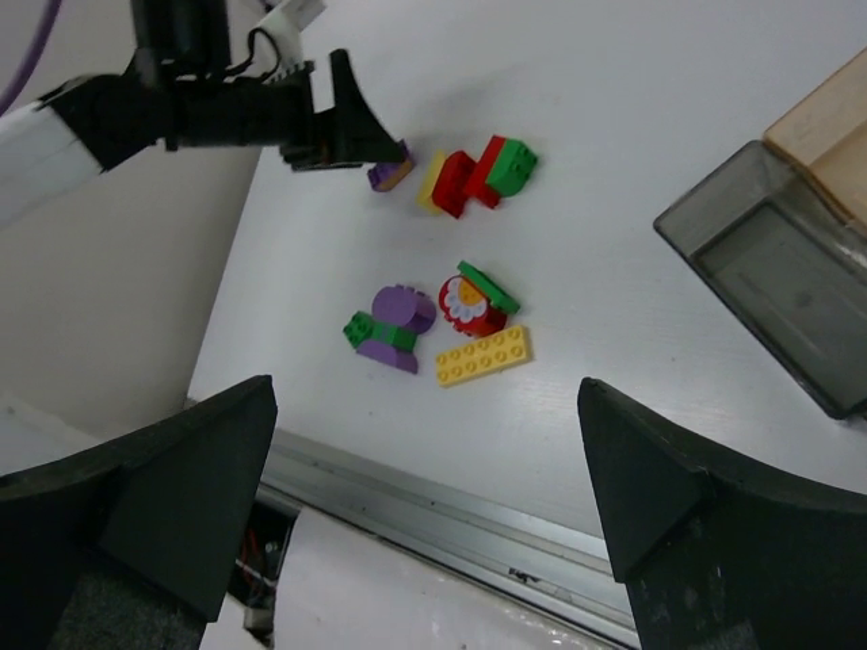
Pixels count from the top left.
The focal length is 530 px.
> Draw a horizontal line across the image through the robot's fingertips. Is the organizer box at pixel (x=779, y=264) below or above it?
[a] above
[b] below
[a]
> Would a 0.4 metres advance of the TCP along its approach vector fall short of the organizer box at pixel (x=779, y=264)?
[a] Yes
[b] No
[b]
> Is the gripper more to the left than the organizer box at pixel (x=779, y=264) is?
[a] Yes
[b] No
[a]
